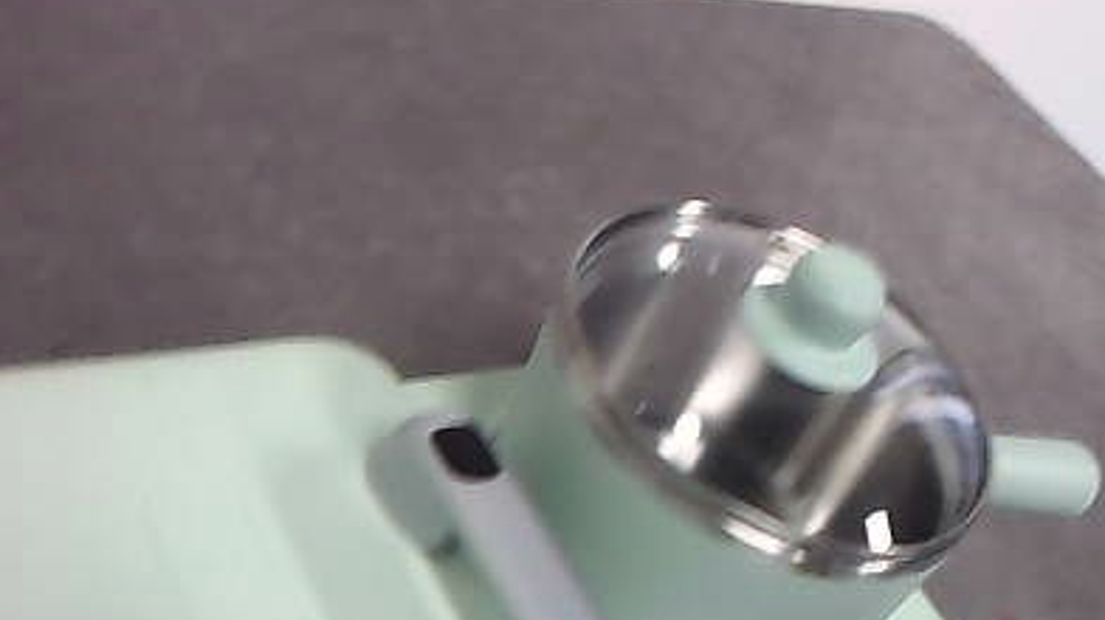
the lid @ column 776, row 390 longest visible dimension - 15.2 centimetres
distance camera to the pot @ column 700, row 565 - 37.2 centimetres
